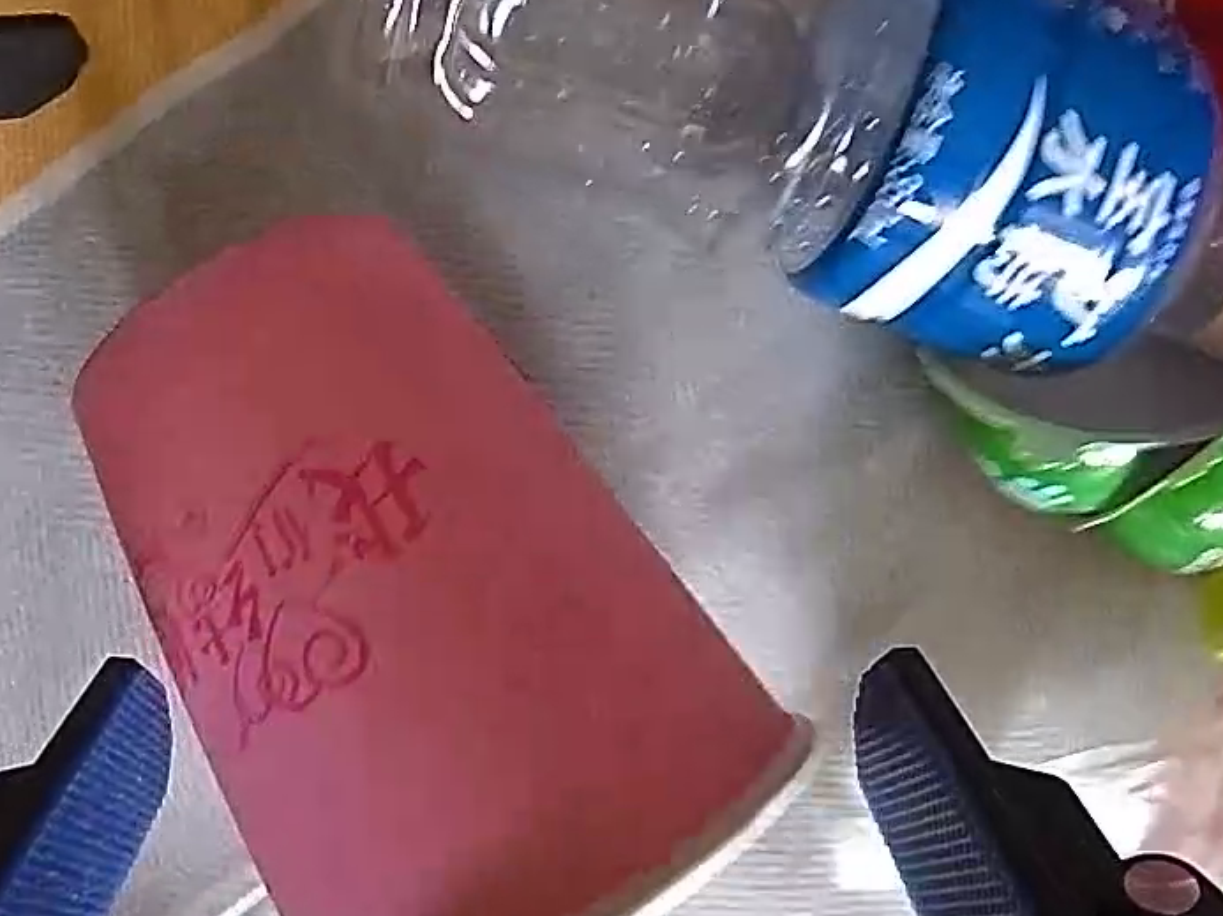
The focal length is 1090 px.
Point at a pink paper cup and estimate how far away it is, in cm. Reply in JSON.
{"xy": [465, 708], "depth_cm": 9.9}
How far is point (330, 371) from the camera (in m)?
0.12
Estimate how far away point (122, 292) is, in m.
0.15
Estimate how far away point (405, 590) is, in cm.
10.5
